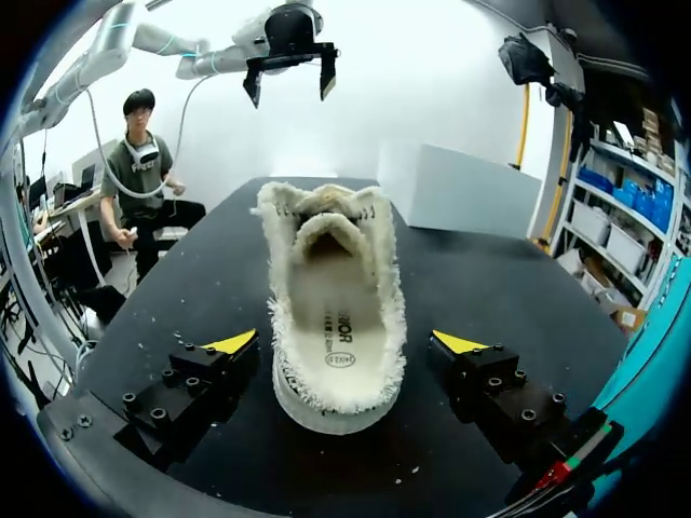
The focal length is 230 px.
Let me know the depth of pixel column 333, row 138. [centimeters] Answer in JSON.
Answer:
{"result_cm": 138.8}
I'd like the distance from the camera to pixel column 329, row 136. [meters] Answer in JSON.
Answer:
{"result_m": 1.379}
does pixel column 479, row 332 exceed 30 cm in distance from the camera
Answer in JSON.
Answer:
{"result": false}
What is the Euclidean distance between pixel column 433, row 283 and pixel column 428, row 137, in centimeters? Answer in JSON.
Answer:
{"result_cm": 153.6}
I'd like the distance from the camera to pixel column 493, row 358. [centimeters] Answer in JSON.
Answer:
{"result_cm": 6.1}
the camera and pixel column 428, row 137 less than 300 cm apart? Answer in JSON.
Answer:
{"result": true}
